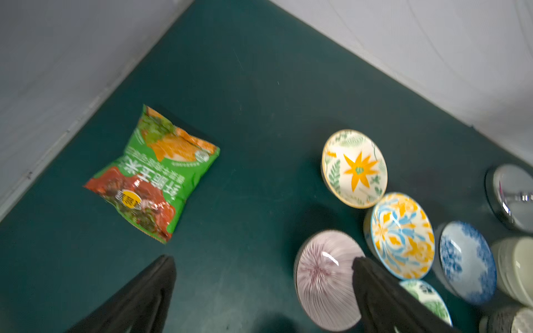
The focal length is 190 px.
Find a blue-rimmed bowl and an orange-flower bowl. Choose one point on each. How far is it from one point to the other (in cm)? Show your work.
Blue-rimmed bowl: pixel (465, 254), depth ≈ 32.5 cm
Orange-flower bowl: pixel (397, 227), depth ≈ 32.7 cm
Gap across the image ≈ 12.7 cm
Depth gap = 32.7 - 32.5 = 0.2 cm
Straight-line distance = √(gap across the image² + depth gap²) = √(12.7² + 0.2²) = 12.7 cm
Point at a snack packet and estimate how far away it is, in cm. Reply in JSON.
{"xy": [148, 182], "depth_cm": 24.5}
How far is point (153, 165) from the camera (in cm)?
25.2
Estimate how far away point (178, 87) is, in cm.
33.5
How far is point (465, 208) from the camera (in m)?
0.41
